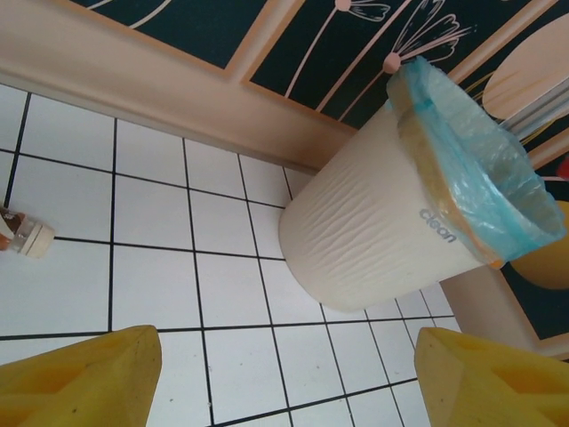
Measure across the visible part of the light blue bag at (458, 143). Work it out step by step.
Physical size ≈ 24.7 cm
Edge pixels: (409, 62), (524, 253)
Size in pixels = √((524 − 409)² + (253 − 62)²) = 223 px
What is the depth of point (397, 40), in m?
0.534
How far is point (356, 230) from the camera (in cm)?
44.5
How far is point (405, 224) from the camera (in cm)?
39.9
